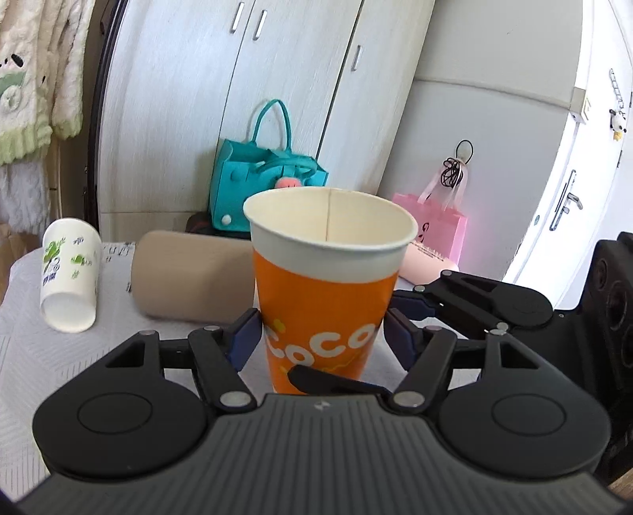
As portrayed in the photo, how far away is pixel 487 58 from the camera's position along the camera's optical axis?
2.441ft

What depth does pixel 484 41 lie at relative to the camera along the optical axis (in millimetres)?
737

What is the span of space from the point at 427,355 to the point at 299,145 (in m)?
0.914

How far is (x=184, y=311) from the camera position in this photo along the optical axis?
0.217 metres

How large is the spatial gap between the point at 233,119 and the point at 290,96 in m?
0.190

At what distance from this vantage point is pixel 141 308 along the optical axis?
0.679 ft

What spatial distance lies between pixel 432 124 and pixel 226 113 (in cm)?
73.8

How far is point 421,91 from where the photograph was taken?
1.025 m

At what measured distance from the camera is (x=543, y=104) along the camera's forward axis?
59.7 cm

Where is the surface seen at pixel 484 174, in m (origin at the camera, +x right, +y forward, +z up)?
(0.518, 0.810, 0.222)

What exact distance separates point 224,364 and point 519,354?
91 mm

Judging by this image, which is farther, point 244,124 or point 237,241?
point 244,124

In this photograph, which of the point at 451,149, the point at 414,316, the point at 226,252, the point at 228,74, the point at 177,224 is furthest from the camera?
the point at 451,149

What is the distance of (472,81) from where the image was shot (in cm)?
81.8

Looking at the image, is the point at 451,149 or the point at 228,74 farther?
the point at 451,149

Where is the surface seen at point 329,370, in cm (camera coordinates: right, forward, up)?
(0.4, 12.9, -5.9)

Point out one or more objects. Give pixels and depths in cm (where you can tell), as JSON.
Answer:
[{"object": "grey patterned tablecloth", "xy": [48, 357]}, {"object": "teal felt handbag", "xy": [269, 182]}, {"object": "tan tumbler", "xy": [190, 277], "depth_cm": 20.7}, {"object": "pink bottle", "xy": [427, 262], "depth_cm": 40.4}, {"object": "pink gift bag", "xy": [439, 226], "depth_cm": 87.7}, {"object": "paper cup", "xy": [328, 285], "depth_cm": 10.4}]

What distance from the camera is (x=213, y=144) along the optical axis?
2.516 feet
